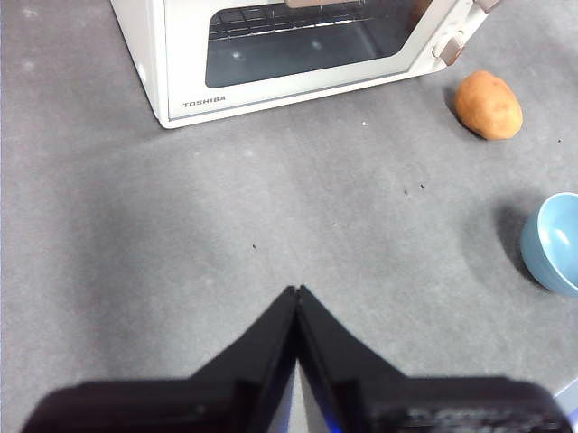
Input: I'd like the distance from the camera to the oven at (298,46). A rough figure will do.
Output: 49 cm
